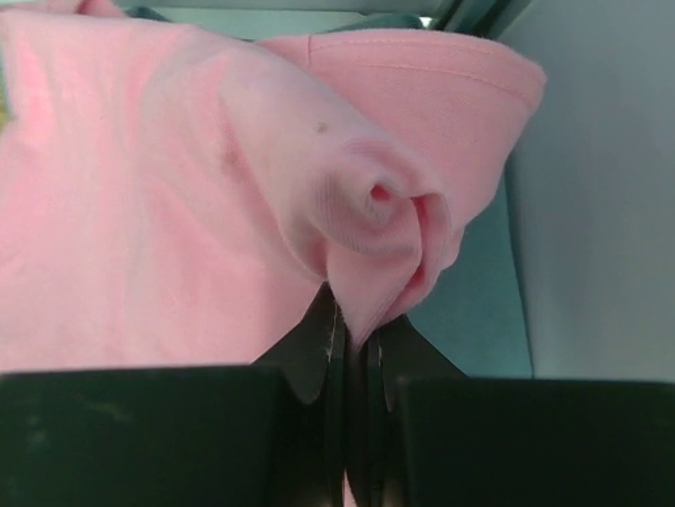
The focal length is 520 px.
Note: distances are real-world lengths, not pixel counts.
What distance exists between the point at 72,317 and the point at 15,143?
0.077 metres

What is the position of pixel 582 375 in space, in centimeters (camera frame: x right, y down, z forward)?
(10.3, 5.1, 21.1)

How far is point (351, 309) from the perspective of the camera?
100mm

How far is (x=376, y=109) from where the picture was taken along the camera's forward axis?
0.457ft

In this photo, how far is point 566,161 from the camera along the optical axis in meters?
0.212

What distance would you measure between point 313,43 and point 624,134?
0.112m

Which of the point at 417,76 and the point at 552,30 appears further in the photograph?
the point at 552,30

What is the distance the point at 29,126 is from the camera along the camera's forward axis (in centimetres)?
21.3

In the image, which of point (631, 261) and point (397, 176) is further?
point (631, 261)

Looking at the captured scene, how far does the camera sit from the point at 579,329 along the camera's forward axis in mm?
210

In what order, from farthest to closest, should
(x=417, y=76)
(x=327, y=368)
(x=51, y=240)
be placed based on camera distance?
(x=51, y=240)
(x=417, y=76)
(x=327, y=368)

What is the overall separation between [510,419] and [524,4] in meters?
0.260

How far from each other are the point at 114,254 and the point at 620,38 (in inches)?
8.04

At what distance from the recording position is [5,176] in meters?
0.217

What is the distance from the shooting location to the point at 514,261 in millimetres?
276

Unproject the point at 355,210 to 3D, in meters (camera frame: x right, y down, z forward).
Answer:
(0.004, -0.009, 0.104)

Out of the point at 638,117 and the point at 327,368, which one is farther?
the point at 638,117

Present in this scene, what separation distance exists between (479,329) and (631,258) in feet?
0.366

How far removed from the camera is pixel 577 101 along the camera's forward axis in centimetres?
20.1

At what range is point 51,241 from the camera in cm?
21.3

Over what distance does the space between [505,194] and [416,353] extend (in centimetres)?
21.1

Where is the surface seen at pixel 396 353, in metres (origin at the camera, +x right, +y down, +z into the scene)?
(0.011, 0.018, 0.092)

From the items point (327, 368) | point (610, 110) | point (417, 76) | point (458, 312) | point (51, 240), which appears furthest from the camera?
point (458, 312)
